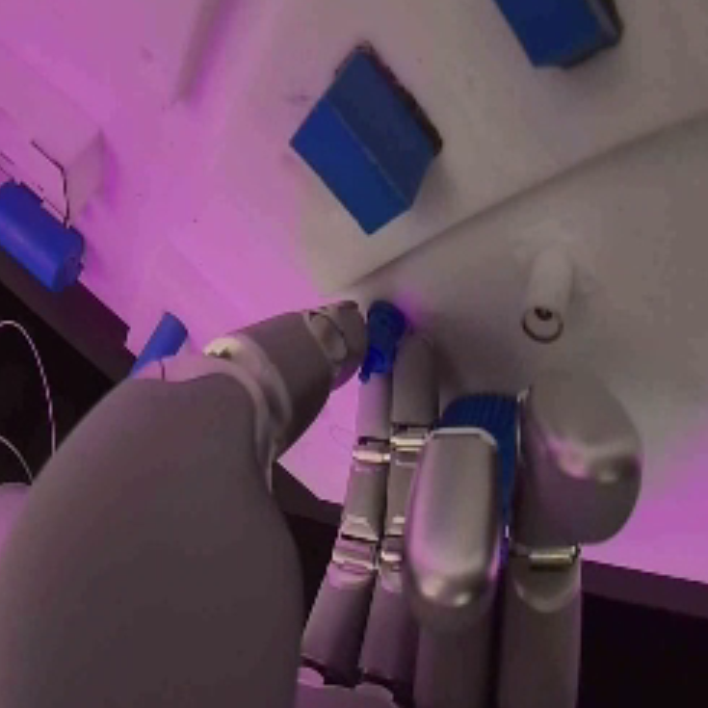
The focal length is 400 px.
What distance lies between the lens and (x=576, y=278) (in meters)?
0.089

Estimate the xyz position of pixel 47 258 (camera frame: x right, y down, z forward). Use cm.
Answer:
(-16.9, -5.2, 17.8)

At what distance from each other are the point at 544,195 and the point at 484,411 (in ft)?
0.218

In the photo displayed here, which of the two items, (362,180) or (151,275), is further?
(151,275)

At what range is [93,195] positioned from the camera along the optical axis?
163 millimetres

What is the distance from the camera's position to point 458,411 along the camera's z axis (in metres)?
0.140

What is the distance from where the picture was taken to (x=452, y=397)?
0.478 feet

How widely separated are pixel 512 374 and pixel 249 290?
10.2 cm

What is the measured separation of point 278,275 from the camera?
14.1 cm

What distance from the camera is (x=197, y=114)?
0.341 ft

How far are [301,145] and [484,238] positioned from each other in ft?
0.161

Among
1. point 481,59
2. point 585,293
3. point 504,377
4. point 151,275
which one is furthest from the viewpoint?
point 151,275

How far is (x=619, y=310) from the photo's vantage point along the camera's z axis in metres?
0.087

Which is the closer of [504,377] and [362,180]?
[362,180]

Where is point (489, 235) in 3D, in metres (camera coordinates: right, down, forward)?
(0.033, -0.024, 0.094)

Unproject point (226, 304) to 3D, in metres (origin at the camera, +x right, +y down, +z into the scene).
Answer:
(-0.057, -0.019, 0.173)

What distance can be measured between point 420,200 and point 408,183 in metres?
0.019

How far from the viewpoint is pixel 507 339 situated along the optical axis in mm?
114

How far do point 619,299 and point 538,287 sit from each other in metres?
0.023

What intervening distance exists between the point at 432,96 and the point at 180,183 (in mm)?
98

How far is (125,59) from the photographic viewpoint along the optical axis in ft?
0.295

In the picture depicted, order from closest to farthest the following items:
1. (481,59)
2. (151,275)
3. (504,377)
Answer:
1. (481,59)
2. (504,377)
3. (151,275)

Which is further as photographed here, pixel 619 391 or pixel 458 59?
pixel 619 391
